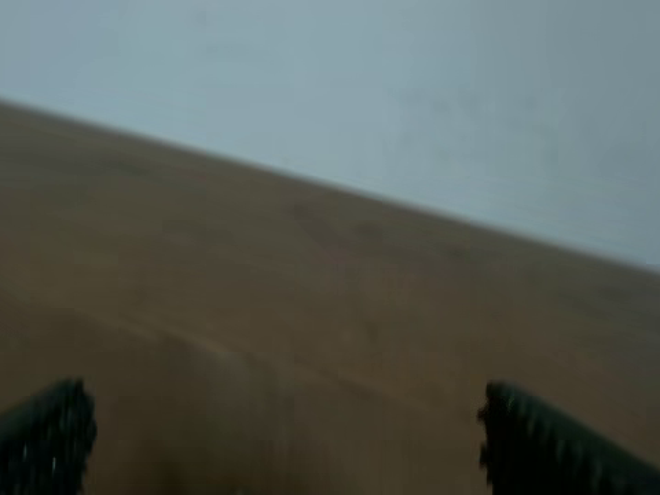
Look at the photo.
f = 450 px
Which of the surface at column 95, row 468 and the surface at column 538, row 253 is at the greater distance from the camera?
A) the surface at column 95, row 468
B) the surface at column 538, row 253
Answer: B
What distance separates the surface at column 541, row 217 from the camera?
A) 0.296 meters
B) 0.631 meters
Answer: B
distance from camera to the surface at column 39, row 334?
A) 0.286 meters
B) 0.403 meters
Answer: A
Tell me if the surface at column 191, row 167 is nearer to the camera than 0.84 meters.
A) No
B) Yes
Answer: B
Is the surface at column 270, row 417 less than 0.1 meters out from the lens?
A) Yes
B) No
Answer: B
